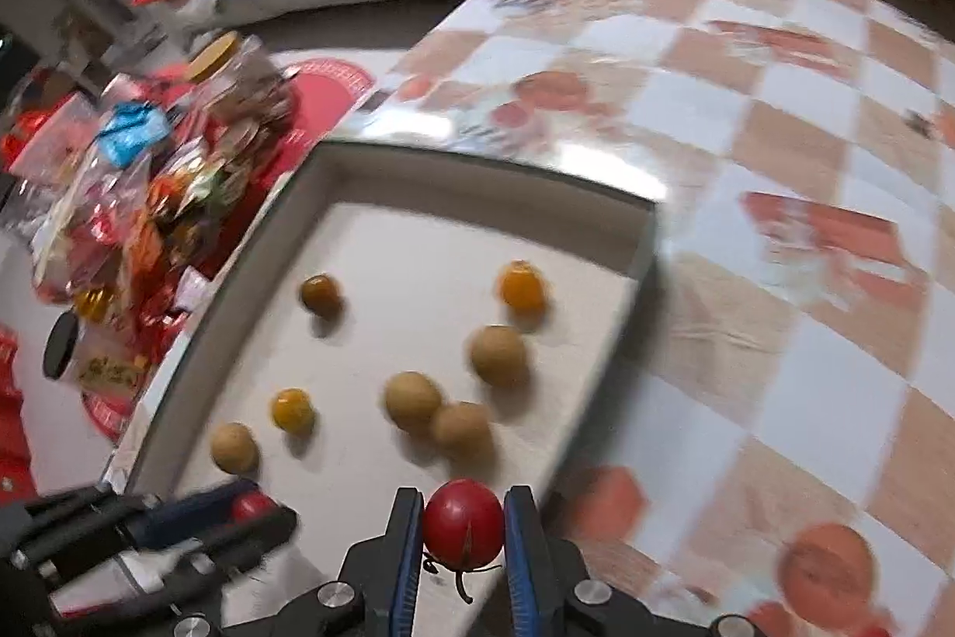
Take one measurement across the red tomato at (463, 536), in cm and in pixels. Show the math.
Physical size ≈ 2.3 cm
Edge pixels: (463, 479), (463, 570)
Size in the image = 570 − 479 = 91 px
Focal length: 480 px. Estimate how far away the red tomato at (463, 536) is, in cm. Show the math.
Depth = focal length × physical size ÷ size in the image = 480 × 2.3 ÷ 91 = 12.1 cm
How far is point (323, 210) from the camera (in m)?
0.28
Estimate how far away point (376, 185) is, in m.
0.27
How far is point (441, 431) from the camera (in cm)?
18.5
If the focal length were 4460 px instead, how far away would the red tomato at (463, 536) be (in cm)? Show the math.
Depth = focal length × physical size ÷ size in the image = 4460 × 2.3 ÷ 91 = 112.7 cm
